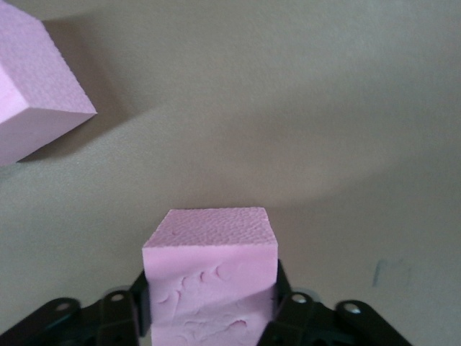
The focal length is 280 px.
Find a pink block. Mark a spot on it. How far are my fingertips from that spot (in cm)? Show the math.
Where the fingertips would meet: at (215, 281), depth ≈ 16.4 cm
Pink block: at (210, 259), depth ≈ 12.0 cm
Forward = object depth − fingertip depth = 12.0 − 16.4 = -4.4 cm
Right of the fingertips ≈ 0.1 cm
Down from the fingertips ≈ -2.7 cm
Distance = √(forward² + right² + down²) = √((-4.4)² + 0.1² + (-2.7)²) = 5.2 cm
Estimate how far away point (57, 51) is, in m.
0.160
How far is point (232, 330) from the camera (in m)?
0.125
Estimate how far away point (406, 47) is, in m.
0.161
